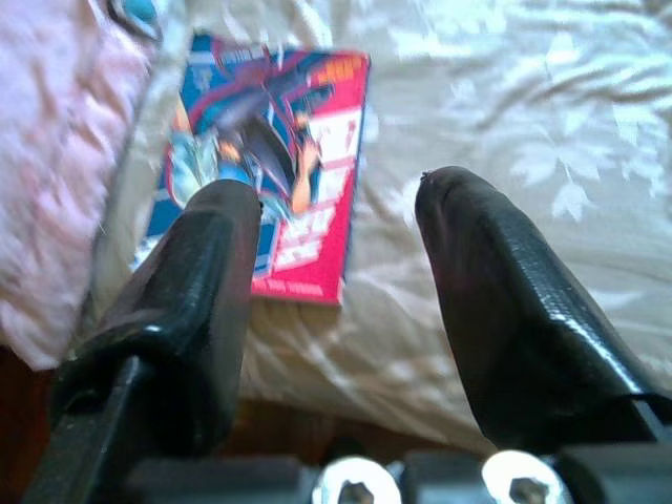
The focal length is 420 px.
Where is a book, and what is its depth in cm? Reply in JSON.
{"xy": [269, 116], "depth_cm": 33.2}
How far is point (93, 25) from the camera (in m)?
0.349
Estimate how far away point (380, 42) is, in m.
0.359
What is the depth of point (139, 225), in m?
0.321
